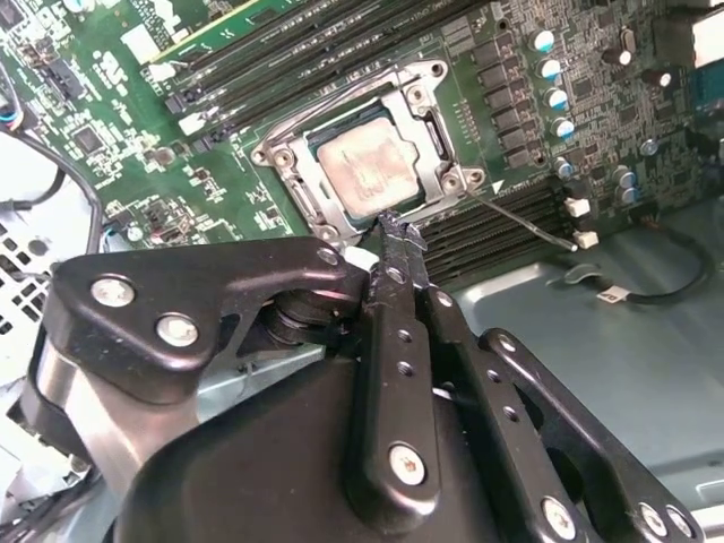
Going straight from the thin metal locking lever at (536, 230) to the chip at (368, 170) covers 9.6 centimeters.
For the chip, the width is 4.4 centimeters.
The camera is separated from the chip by 21.9 centimeters.
